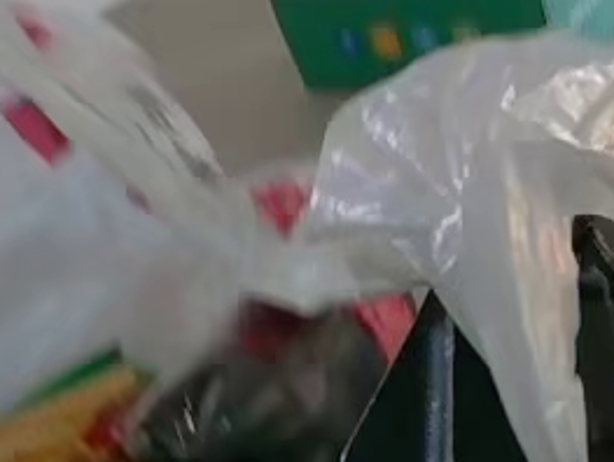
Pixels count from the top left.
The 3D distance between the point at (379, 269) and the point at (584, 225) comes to 19 mm.
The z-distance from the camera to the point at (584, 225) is 80 mm.
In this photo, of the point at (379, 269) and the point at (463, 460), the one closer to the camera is the point at (463, 460).
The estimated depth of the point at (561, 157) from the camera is 90 mm.
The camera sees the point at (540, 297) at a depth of 68 mm.
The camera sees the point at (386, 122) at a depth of 101 mm.
